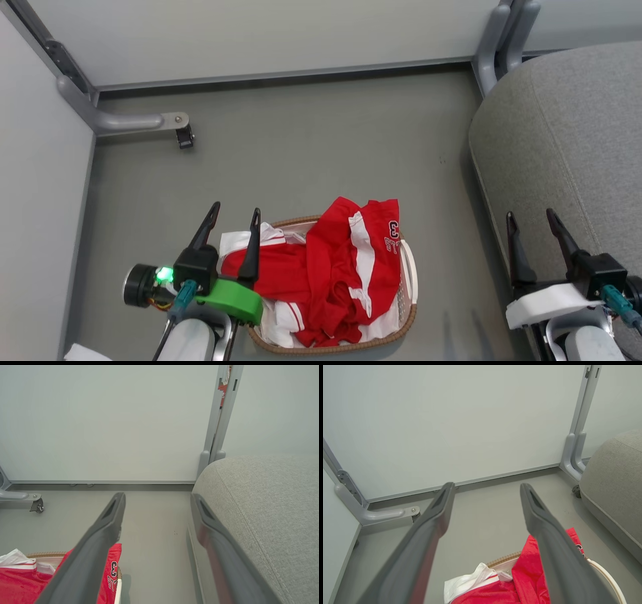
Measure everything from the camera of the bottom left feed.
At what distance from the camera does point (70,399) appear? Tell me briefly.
Point (70,399) has a depth from the camera of 57.8 cm.
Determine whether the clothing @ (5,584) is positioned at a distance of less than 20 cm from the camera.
no
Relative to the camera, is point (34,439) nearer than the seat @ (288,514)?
no
